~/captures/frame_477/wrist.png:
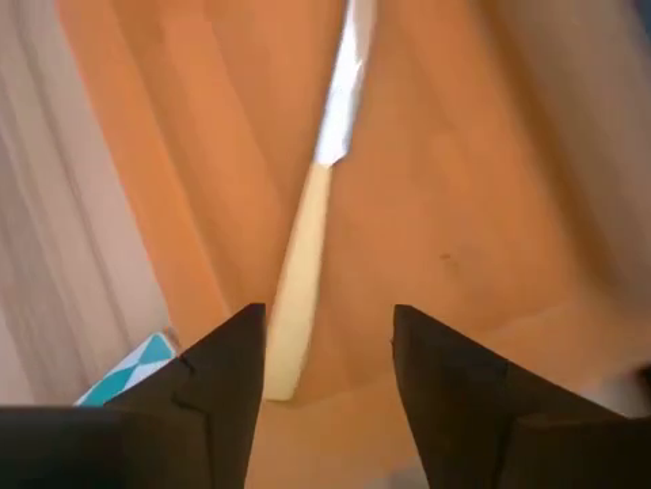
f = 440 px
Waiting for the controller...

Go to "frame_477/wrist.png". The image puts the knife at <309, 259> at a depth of 20 centimetres.
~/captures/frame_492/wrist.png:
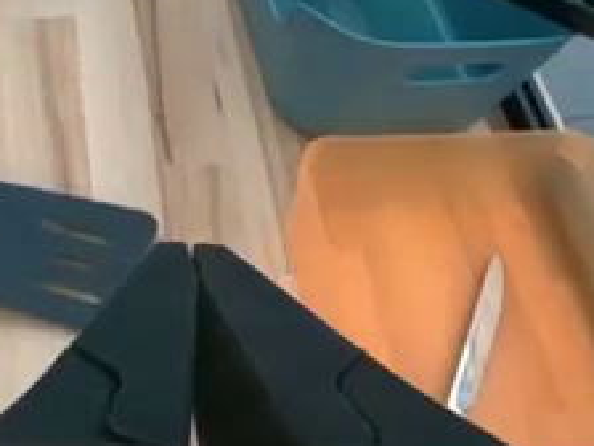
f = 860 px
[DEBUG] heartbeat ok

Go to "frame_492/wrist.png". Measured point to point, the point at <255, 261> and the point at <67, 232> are 11 centimetres apart.
